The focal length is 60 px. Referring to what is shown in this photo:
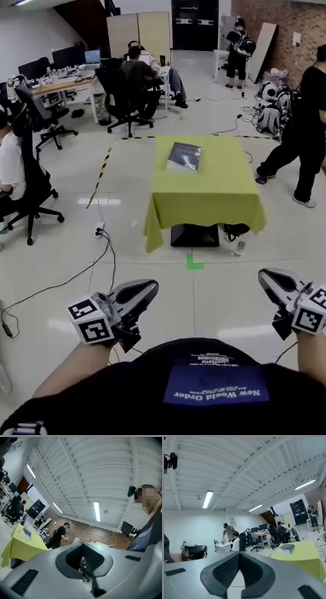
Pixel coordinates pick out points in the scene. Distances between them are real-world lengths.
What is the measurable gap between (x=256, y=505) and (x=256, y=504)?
7.38 inches

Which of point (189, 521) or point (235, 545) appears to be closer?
point (235, 545)

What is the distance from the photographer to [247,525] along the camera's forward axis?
16.439 feet

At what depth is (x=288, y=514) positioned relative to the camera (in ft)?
18.515

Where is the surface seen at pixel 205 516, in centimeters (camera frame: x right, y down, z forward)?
(-220.4, -9.2, 303.8)

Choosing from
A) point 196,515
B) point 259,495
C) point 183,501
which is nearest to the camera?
point 183,501

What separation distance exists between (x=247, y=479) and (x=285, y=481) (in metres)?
1.959

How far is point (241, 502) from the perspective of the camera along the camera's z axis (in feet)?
12.507

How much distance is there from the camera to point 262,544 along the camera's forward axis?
385.5cm

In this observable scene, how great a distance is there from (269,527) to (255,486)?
193.9 centimetres

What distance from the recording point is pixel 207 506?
10.716 ft

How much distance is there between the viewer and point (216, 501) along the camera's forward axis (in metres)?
2.782

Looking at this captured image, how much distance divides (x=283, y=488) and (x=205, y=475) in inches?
151.84

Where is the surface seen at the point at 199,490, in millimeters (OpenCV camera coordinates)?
(-1716, -1074, 1921)

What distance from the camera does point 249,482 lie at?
91.37 inches

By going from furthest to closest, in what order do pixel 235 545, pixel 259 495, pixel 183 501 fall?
1. pixel 259 495
2. pixel 183 501
3. pixel 235 545

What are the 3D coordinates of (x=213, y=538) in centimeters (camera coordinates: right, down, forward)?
(-169.7, 110.3, 296.8)

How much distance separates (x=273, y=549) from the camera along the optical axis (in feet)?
8.310

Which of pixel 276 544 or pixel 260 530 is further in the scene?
pixel 260 530

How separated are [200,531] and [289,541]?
184.18 inches

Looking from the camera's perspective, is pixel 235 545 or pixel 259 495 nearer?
pixel 235 545

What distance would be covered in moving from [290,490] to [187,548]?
459.8 cm

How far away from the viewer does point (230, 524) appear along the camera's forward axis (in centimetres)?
386.3
